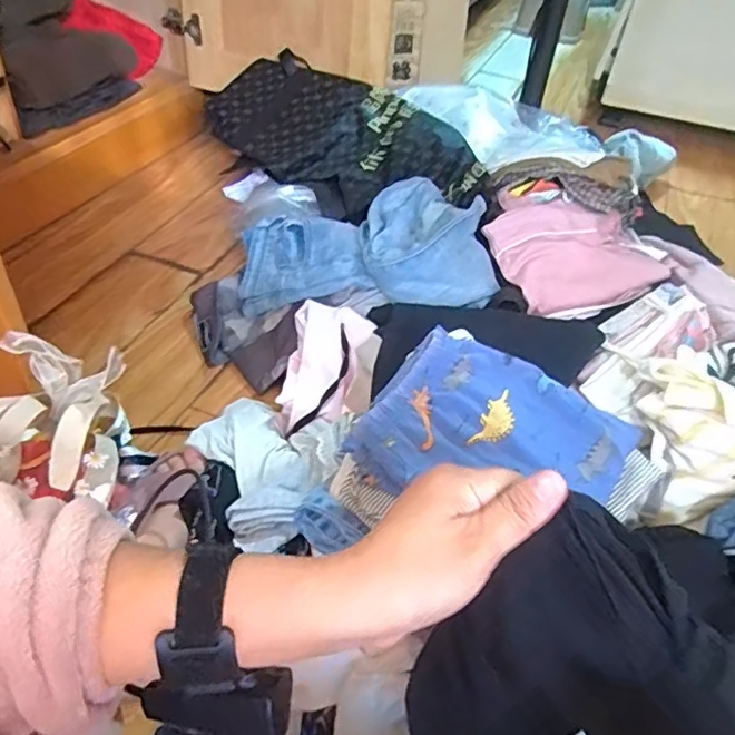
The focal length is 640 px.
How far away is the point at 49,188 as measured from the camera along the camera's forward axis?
1.123 m

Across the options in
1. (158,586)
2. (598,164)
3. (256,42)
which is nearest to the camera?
(158,586)

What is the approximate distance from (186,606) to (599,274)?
74.6 cm

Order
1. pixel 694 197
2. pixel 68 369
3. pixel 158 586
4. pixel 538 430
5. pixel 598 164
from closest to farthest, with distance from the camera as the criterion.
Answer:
pixel 158 586 → pixel 538 430 → pixel 68 369 → pixel 598 164 → pixel 694 197

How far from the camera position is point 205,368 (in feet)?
3.044

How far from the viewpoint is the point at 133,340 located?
0.950 m

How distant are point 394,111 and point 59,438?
87.4 cm

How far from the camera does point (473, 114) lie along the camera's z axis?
1181 mm

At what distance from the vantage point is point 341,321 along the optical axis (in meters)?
0.825

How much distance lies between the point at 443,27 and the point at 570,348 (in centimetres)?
99.5

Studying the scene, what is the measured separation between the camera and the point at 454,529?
294 mm

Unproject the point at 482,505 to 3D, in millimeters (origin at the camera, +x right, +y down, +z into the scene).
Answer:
(55, 66, 307)

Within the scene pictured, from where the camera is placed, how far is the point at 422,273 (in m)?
0.834

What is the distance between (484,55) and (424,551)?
2148 mm

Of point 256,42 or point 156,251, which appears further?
point 256,42

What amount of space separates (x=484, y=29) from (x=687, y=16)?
37.76 inches

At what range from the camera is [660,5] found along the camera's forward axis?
60.73 inches

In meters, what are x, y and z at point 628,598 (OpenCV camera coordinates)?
(0.125, 0.110, 0.306)

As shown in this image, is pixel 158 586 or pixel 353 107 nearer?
pixel 158 586

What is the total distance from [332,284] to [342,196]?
234 mm

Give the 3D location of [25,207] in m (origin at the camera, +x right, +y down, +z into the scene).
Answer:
(-0.586, -0.274, 1.098)

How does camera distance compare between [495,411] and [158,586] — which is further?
[495,411]

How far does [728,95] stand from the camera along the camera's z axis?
162.5 centimetres
